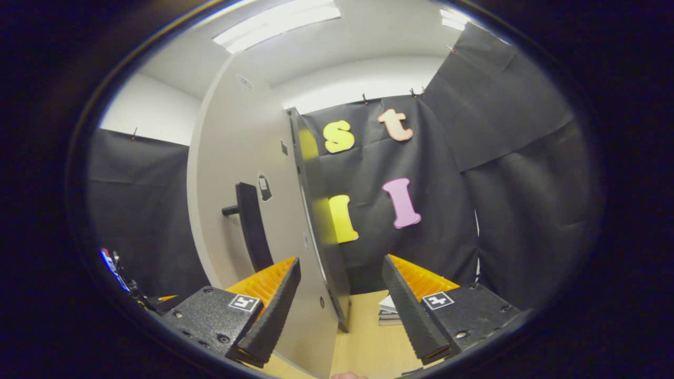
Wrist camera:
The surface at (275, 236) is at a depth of 9.3 in.
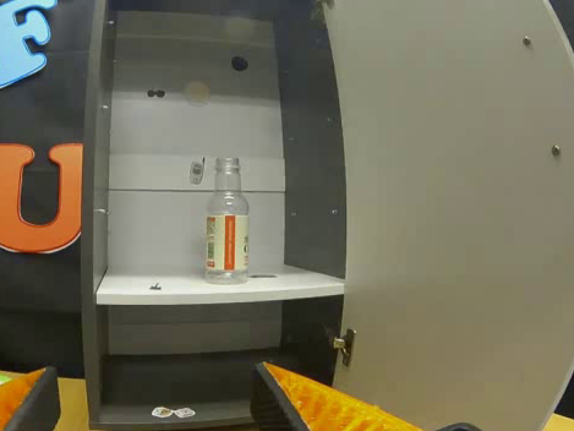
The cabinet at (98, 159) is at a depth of 17.3 in.
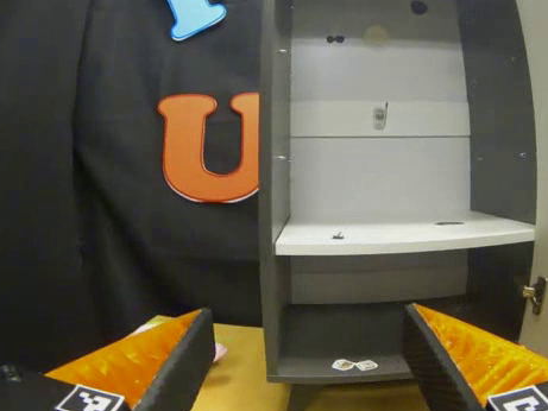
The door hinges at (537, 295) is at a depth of 15.6 in.
